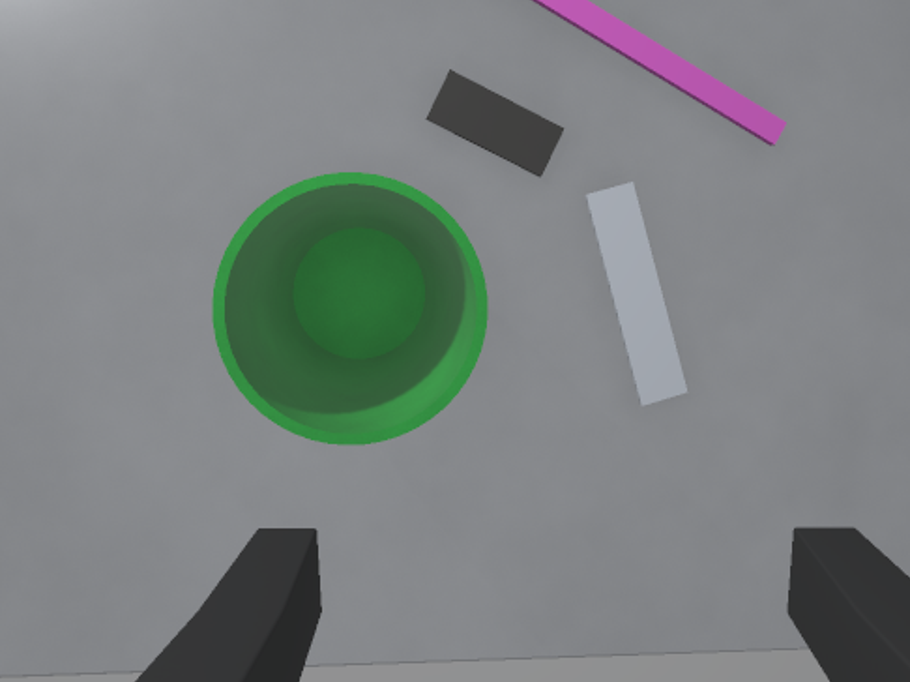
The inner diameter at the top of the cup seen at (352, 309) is 8 cm.
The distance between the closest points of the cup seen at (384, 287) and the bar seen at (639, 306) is 8 cm.
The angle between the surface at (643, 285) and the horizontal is 0 degrees.
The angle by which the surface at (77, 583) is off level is 0 degrees.
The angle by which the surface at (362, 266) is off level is 0 degrees.
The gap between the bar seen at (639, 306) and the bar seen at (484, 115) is 2 cm.
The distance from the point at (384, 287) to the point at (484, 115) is 9 cm.
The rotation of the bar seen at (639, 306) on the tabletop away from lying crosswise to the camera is 75 degrees.
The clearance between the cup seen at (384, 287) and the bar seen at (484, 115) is 5 cm.
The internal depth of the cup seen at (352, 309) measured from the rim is 12 cm.
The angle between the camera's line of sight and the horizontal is 82 degrees.
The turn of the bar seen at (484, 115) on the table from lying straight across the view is 26 degrees.
